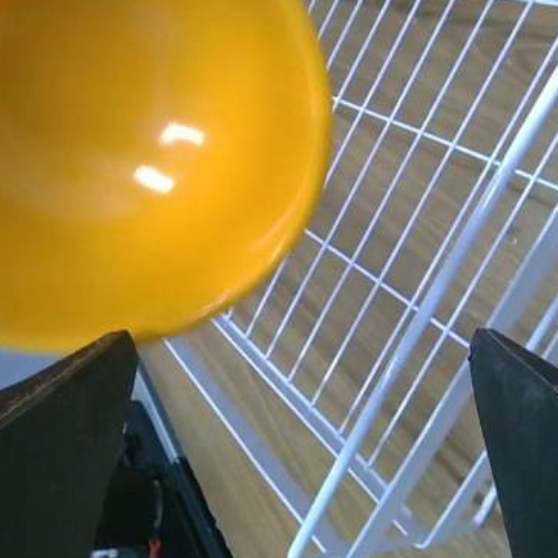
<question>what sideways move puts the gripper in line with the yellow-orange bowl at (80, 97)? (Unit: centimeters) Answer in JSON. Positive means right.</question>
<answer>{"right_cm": -5.7}</answer>
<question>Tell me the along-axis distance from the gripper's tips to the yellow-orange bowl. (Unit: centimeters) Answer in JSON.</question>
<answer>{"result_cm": 5.4}</answer>
